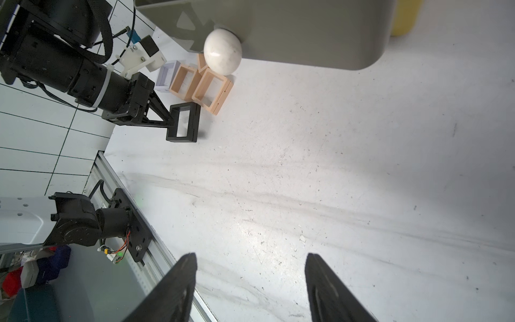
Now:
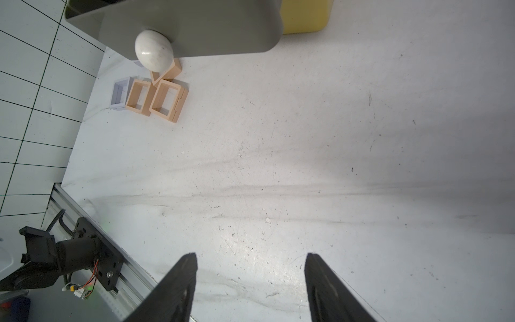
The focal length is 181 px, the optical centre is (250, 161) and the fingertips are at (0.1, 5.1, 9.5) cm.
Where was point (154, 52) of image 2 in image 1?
[225, 55]
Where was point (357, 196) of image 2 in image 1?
[416, 240]
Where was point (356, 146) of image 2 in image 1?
[426, 182]
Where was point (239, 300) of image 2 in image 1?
[259, 309]
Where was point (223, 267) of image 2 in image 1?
[248, 272]
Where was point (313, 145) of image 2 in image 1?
[369, 170]
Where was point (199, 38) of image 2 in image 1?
[276, 45]
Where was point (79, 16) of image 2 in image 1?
[150, 5]
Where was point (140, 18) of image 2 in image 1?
[216, 15]
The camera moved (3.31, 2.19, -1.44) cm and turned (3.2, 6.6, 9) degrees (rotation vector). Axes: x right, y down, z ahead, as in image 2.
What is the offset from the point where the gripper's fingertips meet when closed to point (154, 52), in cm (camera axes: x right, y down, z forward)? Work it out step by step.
Same point in image 1: (225, 55)
Lens distortion: small
With the camera's turn undone = (225, 55) rotated by (-3.2, -6.6, -9) degrees = (189, 72)
Shift in x = 189 - 154 = 35 px
Pixels from centre = 189 - 250 = -61 px
Depth = (focal length × move right - pixels from centre × move ahead) / shift = (181 × 3.31 - (-61) × (-1.44)) / 35 = (599.11 - 87.84) / 35 = 511.27 / 35 = 14.6 cm
Right of the camera ≈ -7.8 cm
Down from the camera ≈ -8.2 cm
From the fingertips = (right, down, depth) - fingertips = (-7.8, -8.2, 14.6) - (0.1, 5.1, 9.5) = (-7.9, -13.3, 5.1) cm
Between the fingers? no
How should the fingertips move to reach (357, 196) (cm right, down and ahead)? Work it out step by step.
Same point in image 1: (416, 240)
Lens distortion: small
With the camera's turn undone = (416, 240) rotated by (-3.2, -6.6, -9) degrees = (394, 220)
Shift in x = 394 - 357 = 37 px
Pixels from centre = 394 - 250 = 144 px
Depth = (focal length × move right - pixels from centre × move ahead) / shift = (181 × 3.31 - 144 × (-1.44)) / 37 = (599.11 - (-207.36)) / 37 = 806.47 / 37 = 21.8 cm
Right of the camera ≈ 12.9 cm
Down from the camera ≈ 4.0 cm
From the fingertips = (right, down, depth) - fingertips = (12.9, 4.0, 21.8) - (0.1, 5.1, 9.5) = (12.8, -1.1, 12.3) cm
Between the fingers? no
